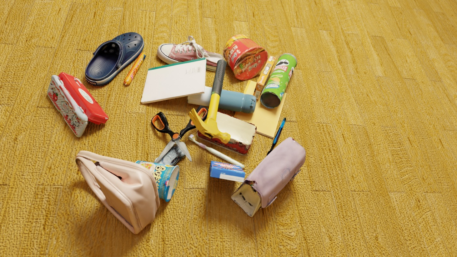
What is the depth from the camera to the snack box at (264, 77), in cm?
112.9
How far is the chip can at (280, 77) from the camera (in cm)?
113.9
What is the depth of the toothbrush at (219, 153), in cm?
97.4
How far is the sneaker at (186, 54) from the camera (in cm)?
114.2
